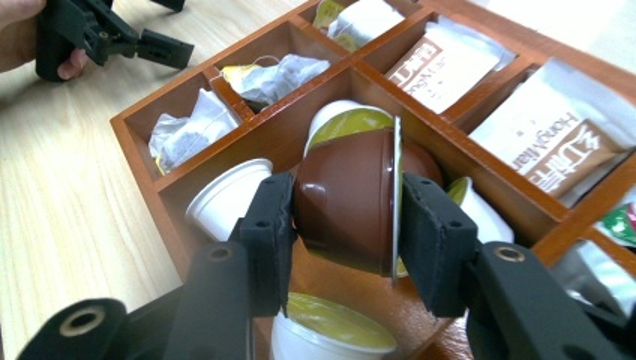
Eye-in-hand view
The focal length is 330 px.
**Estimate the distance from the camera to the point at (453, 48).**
182 millimeters.

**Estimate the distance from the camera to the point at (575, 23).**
229 millimeters.

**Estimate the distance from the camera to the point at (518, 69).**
156 millimeters.

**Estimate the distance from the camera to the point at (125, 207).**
219 millimeters.

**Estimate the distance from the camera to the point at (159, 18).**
339 millimeters.

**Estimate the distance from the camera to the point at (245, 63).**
212 millimeters.

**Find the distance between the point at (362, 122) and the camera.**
165 millimeters.

